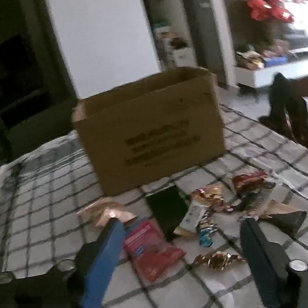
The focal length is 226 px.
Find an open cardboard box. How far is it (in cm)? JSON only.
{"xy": [147, 127], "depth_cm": 33.8}
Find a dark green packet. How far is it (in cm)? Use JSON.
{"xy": [169, 208], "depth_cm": 32.5}
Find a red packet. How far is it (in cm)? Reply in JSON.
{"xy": [153, 252], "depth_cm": 25.5}
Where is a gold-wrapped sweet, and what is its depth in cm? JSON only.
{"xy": [217, 259], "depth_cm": 23.1}
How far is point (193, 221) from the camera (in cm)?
27.8
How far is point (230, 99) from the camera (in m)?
2.601
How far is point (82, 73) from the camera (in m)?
1.303
